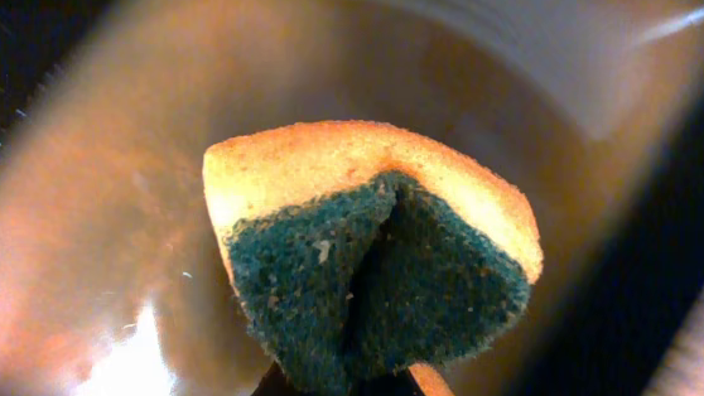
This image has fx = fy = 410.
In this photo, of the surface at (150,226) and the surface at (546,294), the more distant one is the surface at (546,294).
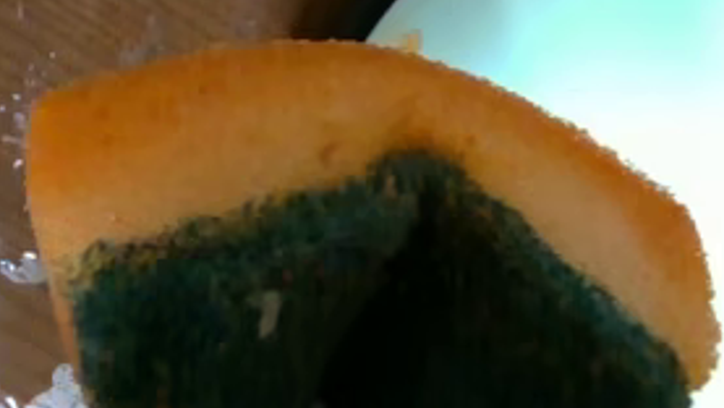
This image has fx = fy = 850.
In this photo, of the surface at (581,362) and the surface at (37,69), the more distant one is the surface at (37,69).
